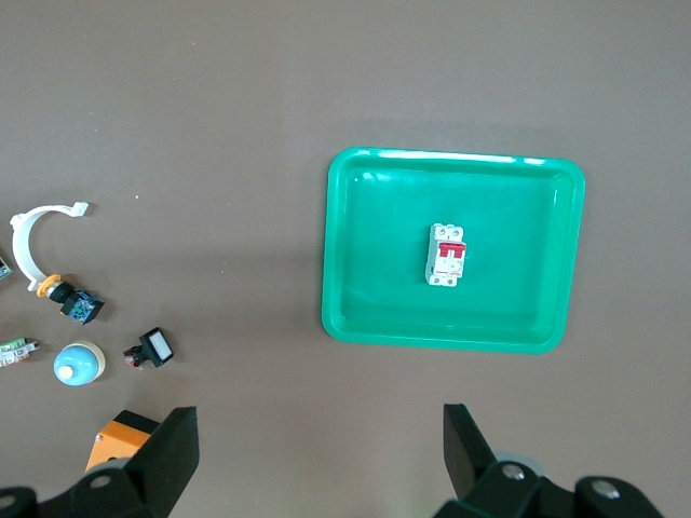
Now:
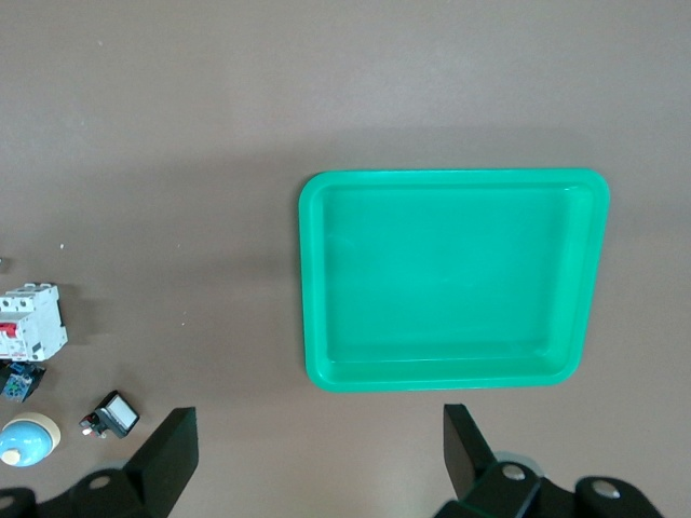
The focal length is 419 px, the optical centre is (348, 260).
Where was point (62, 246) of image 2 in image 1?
[137, 197]
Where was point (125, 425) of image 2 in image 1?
[162, 356]
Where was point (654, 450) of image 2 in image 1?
[639, 438]
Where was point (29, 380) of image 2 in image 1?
[92, 306]
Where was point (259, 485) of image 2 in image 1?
[268, 434]
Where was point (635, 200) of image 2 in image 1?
[610, 193]
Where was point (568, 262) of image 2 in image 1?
[552, 243]
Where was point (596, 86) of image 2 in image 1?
[574, 97]
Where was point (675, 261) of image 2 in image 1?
[648, 251]
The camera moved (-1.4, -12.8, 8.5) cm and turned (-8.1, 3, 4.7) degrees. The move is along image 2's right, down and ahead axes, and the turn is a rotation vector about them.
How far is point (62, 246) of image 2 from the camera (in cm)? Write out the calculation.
Match in image 1: (137, 197)
Lens distortion: small
Without the rotation = (137, 197) rotated by (8.1, -3, -4.7) degrees = (95, 152)
Shift in y = 152 - 246 = -94 px
Pixels from centre = 152 - 260 = -108 px
Depth = (focal length * move down - pixels from centre * move ahead) / shift = (419 * (-12.8) - (-108) * 8.5) / (-94) = (-5363.2 - (-918)) / (-94) = -4445.2 / (-94) = 47.3 cm
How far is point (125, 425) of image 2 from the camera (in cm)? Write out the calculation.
Match in image 1: (162, 356)
Lens distortion: small
Without the rotation = (162, 356) rotated by (8.1, -3, -4.7) degrees = (146, 313)
Shift in y = 313 - 425 = -112 px
Pixels from centre = 313 - 260 = 53 px
Depth = (focal length * move down - pixels from centre * move ahead) / shift = (419 * (-12.8) - 53 * 8.5) / (-112) = (-5363.2 - 450.5) / (-112) = -5813.7 / (-112) = 51.9 cm
